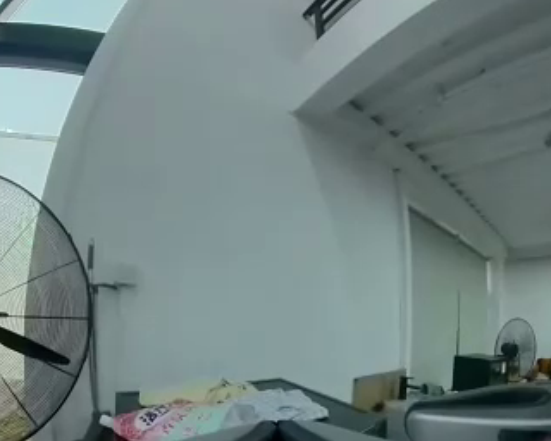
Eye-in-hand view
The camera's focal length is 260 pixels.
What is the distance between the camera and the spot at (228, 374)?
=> 97.7 cm
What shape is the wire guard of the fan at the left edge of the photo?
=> Round
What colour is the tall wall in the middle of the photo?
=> The tall wall is white.
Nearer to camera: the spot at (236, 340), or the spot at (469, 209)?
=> the spot at (236, 340)
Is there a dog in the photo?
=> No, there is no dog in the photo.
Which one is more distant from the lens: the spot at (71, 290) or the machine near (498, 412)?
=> the spot at (71, 290)
